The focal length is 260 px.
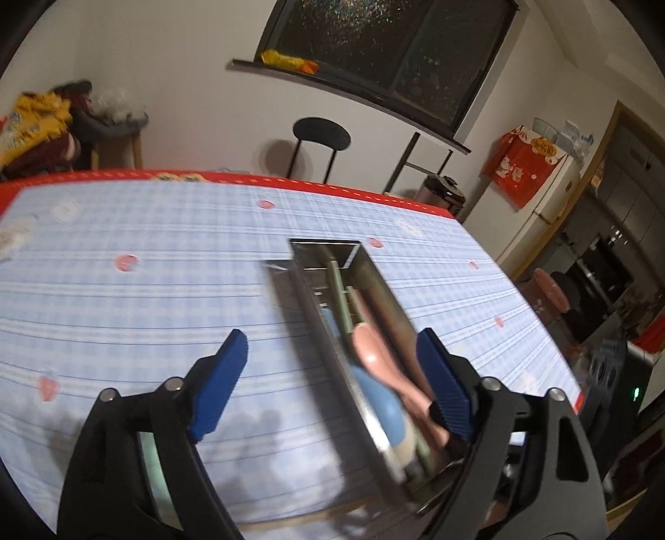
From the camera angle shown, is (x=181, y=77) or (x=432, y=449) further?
(x=181, y=77)

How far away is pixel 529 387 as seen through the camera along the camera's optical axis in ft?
0.937

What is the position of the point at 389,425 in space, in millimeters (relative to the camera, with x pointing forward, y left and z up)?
(160, -42, -119)

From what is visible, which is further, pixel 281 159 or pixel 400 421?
pixel 281 159

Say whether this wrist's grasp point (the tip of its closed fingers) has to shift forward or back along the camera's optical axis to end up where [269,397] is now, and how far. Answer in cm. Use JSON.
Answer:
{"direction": "forward", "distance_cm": 5.1}

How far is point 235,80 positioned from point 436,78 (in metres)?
1.186

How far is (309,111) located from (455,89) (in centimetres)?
106.9

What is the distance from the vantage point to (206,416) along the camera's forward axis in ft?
0.214

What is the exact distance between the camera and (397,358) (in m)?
0.247

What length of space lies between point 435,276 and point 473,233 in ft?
5.525

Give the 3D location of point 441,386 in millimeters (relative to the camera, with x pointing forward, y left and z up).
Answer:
(82, -40, -45)

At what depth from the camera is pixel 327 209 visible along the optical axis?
0.432 metres

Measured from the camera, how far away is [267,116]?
0.966 meters

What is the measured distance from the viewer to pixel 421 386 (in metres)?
0.220

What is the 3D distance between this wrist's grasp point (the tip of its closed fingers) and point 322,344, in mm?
94

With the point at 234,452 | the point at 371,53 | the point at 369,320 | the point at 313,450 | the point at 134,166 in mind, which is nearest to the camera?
the point at 234,452

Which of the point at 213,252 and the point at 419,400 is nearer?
the point at 419,400

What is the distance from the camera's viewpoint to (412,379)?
23.1 cm

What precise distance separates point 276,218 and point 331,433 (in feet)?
0.942

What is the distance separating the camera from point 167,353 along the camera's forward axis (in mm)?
170

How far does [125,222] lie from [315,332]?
0.893 feet

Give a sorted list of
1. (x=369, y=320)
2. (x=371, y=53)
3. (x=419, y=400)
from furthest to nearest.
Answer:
(x=371, y=53), (x=369, y=320), (x=419, y=400)

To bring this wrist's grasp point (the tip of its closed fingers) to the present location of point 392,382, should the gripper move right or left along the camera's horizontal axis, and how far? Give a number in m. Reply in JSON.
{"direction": "right", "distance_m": 0.054}

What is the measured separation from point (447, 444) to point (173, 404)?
0.231 m

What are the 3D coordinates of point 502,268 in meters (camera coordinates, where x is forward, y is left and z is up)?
(1.615, -1.269, -0.019)

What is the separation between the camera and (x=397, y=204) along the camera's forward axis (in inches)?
22.63

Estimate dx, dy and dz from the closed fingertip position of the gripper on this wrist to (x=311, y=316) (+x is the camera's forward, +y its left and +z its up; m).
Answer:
(0.104, 0.020, -0.012)
